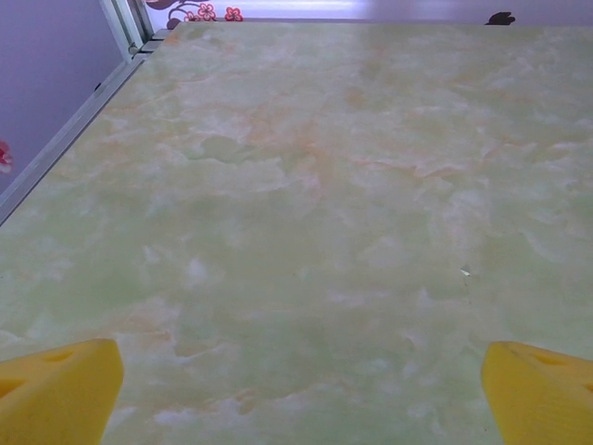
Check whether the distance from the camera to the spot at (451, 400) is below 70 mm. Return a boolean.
false

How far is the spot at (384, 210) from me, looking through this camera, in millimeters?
212 mm

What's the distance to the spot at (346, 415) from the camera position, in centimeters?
14.5 cm

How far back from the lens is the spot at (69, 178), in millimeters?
248 mm

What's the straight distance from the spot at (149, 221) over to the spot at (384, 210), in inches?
5.5 in

